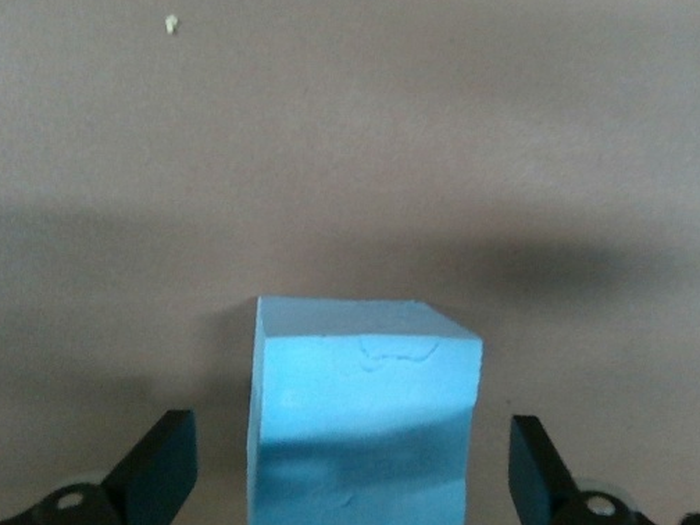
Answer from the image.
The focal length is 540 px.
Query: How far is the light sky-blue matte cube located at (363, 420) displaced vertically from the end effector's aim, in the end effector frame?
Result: Approximately 0.7 inches up.
